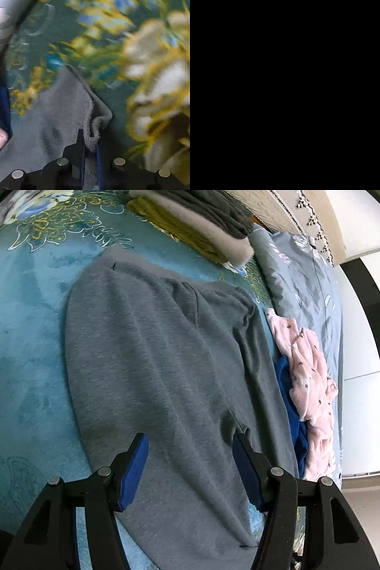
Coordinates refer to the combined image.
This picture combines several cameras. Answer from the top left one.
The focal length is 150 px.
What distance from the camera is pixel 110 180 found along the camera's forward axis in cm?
6.3

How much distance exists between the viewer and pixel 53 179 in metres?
0.059

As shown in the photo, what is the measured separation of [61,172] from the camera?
0.219ft

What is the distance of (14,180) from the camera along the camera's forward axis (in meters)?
0.054

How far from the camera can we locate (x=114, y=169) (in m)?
0.070

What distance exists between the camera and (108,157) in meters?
0.080

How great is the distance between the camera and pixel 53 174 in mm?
63
